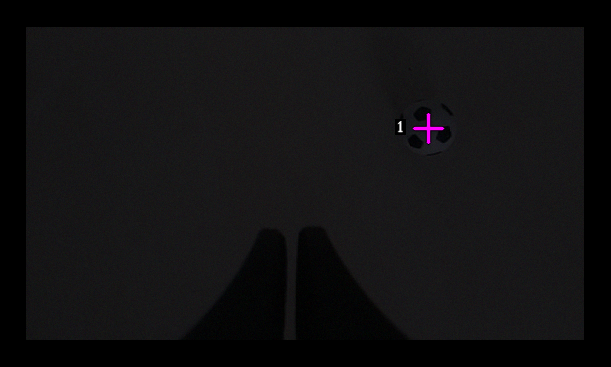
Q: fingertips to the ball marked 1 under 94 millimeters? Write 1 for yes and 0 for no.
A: 0
